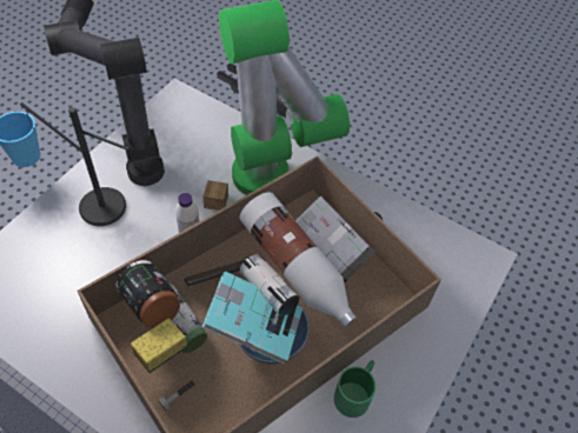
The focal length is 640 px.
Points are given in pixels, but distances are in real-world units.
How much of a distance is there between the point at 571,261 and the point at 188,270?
155.6cm

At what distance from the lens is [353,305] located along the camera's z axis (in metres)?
1.383

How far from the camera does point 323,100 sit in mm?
1460

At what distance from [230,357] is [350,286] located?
0.305 m

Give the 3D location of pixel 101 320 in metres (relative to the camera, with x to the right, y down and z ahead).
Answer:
(-0.390, 0.217, 1.334)

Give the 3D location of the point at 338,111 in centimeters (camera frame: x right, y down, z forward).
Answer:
(11.5, -24.5, 148.7)

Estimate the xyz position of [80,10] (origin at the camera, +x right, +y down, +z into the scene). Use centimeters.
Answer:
(-48.5, -48.0, 147.6)

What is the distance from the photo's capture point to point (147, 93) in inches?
107.83

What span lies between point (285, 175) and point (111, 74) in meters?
0.438

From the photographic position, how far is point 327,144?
103.09 inches

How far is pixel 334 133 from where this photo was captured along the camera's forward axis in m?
1.504

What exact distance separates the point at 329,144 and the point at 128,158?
128.5 cm

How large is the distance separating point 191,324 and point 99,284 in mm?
198

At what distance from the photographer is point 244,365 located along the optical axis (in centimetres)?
129.3

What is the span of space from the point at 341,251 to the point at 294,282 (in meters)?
0.166

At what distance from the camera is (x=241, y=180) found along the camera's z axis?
152.6cm

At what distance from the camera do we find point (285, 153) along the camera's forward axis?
4.774ft

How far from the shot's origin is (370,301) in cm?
139.0
